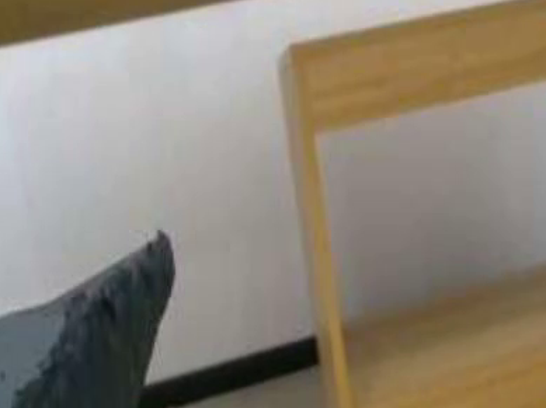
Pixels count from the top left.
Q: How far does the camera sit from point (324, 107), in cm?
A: Point (324, 107) sits about 91.4 cm away.
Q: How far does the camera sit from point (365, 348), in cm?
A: Point (365, 348) sits about 115.2 cm away.
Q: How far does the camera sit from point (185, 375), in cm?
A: Point (185, 375) sits about 140.2 cm away.
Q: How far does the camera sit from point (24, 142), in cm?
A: Point (24, 142) sits about 138.4 cm away.
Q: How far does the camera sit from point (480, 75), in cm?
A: Point (480, 75) sits about 91.5 cm away.
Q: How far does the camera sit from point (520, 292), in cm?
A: Point (520, 292) sits about 120.2 cm away.
